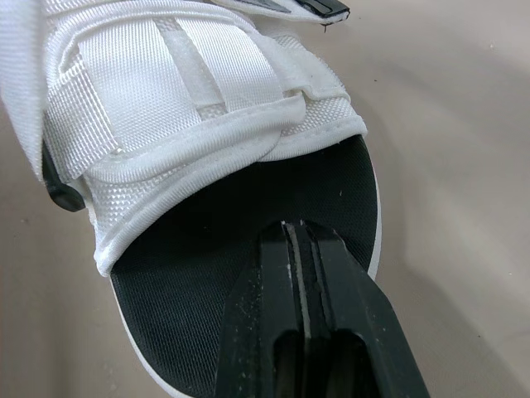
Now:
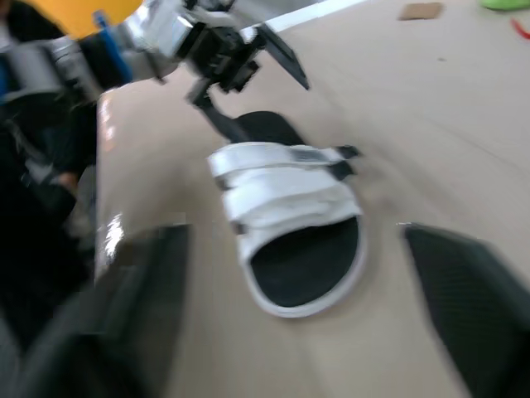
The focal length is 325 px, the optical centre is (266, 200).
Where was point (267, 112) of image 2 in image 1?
out of view
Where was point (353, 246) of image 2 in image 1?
[365, 204]
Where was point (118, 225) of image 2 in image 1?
out of view
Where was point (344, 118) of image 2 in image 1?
out of view
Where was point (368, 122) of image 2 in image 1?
out of view
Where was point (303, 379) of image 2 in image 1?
out of view
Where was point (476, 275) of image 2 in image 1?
on the gripper
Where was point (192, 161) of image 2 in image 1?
hidden
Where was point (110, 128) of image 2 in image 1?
out of view
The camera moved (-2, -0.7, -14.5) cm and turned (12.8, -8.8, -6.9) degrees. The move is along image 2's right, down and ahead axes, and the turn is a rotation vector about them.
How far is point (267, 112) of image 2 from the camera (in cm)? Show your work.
Match in image 1: out of view, so can't triangulate
Depth ≈ 39.8 cm
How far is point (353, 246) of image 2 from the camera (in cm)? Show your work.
Match in image 1: (365, 204)
Lens distortion: small
Corrected for the turn = (365, 204) rotated by (-12.8, 8.8, 6.9) degrees = (421, 297)
Disparity in x = 421 − 353 = 68 px
Pixels from centre = 421 − 266 = 155 px
Depth = (focal length × move right − pixels from centre × move ahead) / disparity = (325 × (-2) − 155 × (-14.5)) / 68 = (-650 − (-2247.5)) / 68 = 1597.5 / 68 = 23.5 cm
